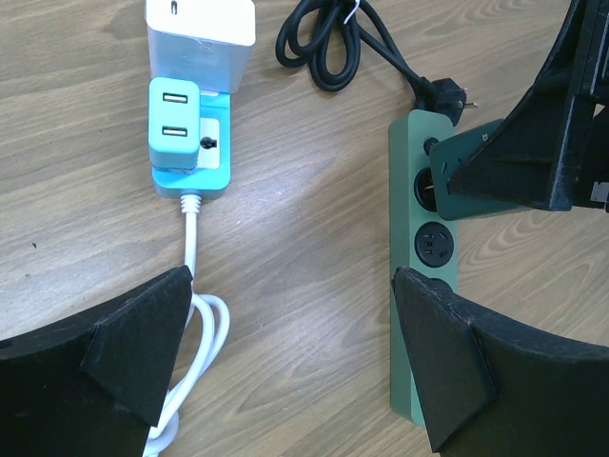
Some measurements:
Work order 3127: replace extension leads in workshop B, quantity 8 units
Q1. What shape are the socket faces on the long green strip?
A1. Round

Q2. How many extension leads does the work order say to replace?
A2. The work order says to replace 8 units.

Q3. Which one is more in the foreground, the white charger brick @ column 200, row 38 or the blue socket block @ column 211, row 177?
A3. the white charger brick

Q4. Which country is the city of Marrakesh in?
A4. Marrakesh is in Morocco.

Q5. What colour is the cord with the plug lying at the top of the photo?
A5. Black

Q6. how far past the teal USB charger @ column 173, row 122 is the blue adapter @ column 190, row 176, depth-wise
A6. 1.7 inches

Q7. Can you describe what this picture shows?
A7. Black gripper parts reach over a wooden surface with two power strips, some plugged-in adapters and coiled cords.

